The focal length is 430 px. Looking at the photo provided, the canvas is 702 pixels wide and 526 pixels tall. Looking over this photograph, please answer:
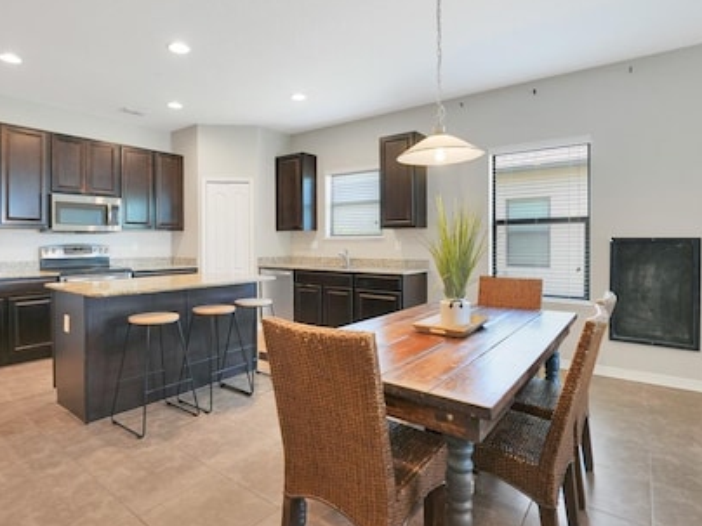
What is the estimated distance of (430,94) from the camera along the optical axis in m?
4.62

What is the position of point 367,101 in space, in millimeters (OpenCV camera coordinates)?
(159, -1839, 4834)

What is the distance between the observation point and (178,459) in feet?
7.99

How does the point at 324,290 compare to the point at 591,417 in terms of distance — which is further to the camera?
the point at 324,290

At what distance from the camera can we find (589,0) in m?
2.89

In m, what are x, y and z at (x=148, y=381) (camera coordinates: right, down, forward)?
(-1.55, 0.89, 3.17)

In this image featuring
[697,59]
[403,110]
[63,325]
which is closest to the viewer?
[63,325]

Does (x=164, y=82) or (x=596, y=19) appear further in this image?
(x=164, y=82)

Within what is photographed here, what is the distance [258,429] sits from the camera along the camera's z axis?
2858 mm

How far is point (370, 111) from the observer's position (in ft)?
17.2

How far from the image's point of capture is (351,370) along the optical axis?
1284 mm

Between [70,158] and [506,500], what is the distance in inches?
205

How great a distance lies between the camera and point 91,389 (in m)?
2.82

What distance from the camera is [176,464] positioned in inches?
93.6

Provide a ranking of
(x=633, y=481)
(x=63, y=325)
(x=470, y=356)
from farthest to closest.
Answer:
(x=63, y=325) > (x=633, y=481) > (x=470, y=356)

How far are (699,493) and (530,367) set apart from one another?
138cm

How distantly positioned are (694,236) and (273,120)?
4.52 m

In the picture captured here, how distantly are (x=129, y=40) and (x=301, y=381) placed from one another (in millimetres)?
3191

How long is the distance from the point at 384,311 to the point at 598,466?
2584mm

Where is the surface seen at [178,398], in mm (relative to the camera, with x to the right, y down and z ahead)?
(-1383, 1065, 3328)

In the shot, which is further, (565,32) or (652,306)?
(652,306)

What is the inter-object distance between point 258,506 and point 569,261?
3.61 m

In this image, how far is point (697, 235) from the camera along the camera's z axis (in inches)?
148
